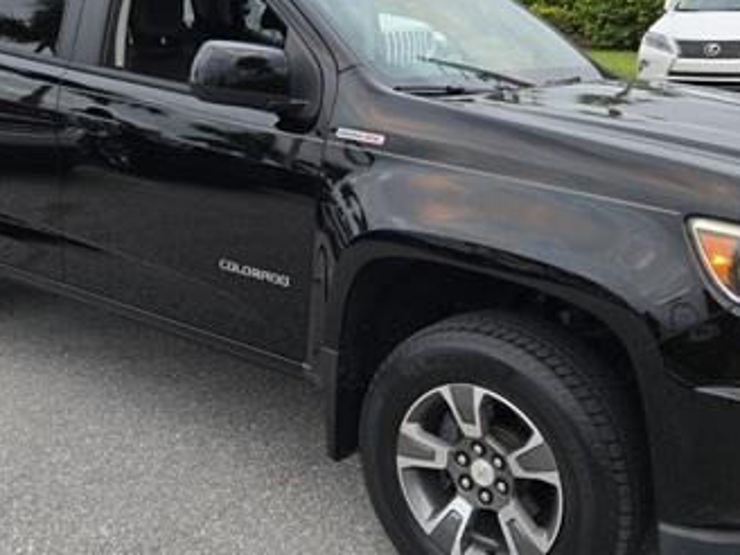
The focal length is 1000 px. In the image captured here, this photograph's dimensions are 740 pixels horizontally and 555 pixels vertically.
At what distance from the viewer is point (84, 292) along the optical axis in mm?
3643

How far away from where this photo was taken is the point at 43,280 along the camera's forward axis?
150 inches

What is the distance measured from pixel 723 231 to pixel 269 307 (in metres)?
1.39

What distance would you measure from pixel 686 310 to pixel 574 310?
383mm

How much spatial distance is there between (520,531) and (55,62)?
2283 millimetres

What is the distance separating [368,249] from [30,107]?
1.62 m

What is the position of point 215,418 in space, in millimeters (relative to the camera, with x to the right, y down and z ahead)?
(-570, 515, 3747)

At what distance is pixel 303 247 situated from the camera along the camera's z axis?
289 cm

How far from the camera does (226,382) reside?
406 centimetres

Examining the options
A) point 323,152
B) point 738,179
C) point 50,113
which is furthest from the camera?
point 50,113

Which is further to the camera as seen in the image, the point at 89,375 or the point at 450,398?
the point at 89,375

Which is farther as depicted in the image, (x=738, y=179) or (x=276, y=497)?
(x=276, y=497)

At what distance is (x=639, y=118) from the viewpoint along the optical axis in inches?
108

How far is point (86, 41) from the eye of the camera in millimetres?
3465

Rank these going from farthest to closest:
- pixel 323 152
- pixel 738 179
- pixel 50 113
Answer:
1. pixel 50 113
2. pixel 323 152
3. pixel 738 179

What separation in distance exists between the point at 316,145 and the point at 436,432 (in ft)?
2.80

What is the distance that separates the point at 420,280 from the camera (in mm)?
2785

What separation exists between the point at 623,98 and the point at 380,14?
0.82 m

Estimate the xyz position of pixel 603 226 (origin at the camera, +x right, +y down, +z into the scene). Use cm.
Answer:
(53, -12, 228)

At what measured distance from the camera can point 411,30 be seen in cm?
320

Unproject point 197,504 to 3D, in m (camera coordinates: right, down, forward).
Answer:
(-0.53, 0.69, 3.16)

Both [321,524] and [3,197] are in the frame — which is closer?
[321,524]

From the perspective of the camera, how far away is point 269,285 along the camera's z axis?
9.88 feet
